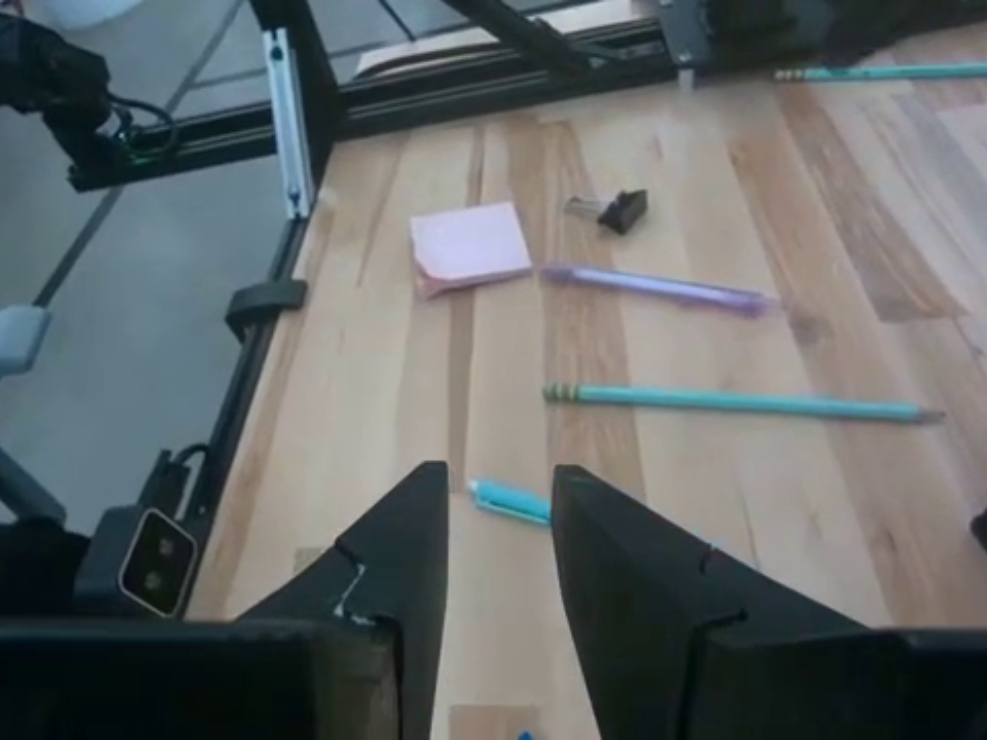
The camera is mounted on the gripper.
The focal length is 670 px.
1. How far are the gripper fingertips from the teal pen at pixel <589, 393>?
It's 261 millimetres.
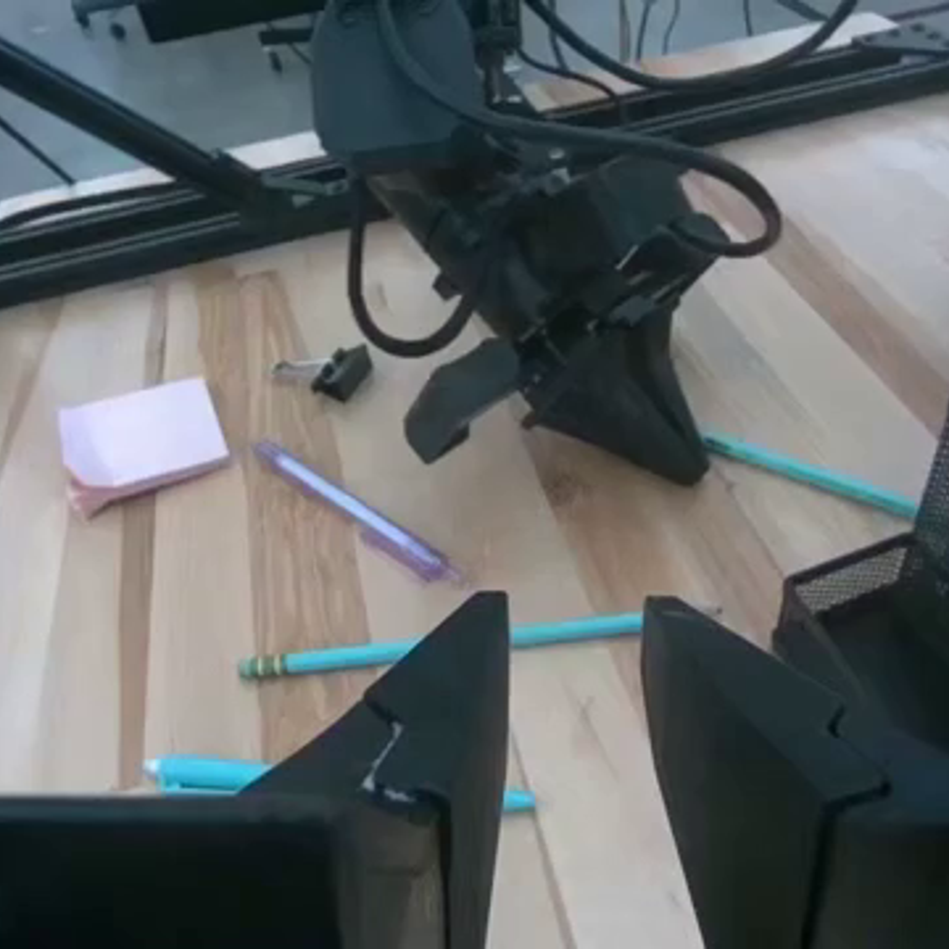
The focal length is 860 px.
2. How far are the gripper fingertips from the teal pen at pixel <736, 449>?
It's 294 millimetres.
